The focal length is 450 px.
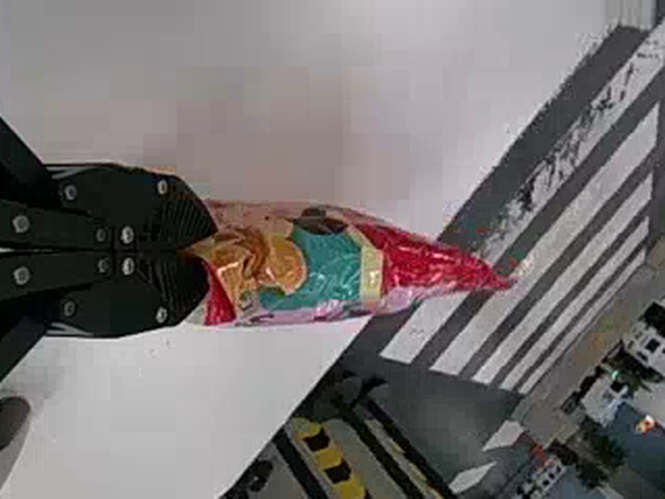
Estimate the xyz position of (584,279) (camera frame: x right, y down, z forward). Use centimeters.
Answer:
(238.5, 28.6, 411.9)

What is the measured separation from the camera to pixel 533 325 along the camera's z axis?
3.939 meters

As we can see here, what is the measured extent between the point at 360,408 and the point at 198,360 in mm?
2357

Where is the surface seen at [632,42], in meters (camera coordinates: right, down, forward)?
(1.451, -1.002, 2.079)

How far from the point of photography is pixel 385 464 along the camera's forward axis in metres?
2.033

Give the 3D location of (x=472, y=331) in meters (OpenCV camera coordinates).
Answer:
(0.973, 0.569, 3.077)

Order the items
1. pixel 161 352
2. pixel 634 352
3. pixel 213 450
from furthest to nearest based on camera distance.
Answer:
1. pixel 634 352
2. pixel 213 450
3. pixel 161 352

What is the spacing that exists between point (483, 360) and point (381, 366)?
57.98 inches

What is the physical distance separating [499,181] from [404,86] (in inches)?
75.10

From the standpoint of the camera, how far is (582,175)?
2648 millimetres

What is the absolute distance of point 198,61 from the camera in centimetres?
25.8

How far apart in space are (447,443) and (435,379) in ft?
5.821

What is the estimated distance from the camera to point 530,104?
48.2 centimetres

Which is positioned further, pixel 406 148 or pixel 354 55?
pixel 406 148

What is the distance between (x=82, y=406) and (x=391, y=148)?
323mm

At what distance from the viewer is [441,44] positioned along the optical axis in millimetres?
356

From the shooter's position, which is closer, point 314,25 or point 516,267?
point 314,25

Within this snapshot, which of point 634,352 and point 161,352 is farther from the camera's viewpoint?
point 634,352

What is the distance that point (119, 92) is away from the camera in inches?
9.65

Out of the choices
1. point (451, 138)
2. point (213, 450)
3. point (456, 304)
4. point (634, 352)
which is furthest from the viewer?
point (634, 352)

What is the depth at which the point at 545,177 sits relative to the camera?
7.748 ft

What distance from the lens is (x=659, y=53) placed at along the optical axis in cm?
231.8

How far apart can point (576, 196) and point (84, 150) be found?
307.2 centimetres
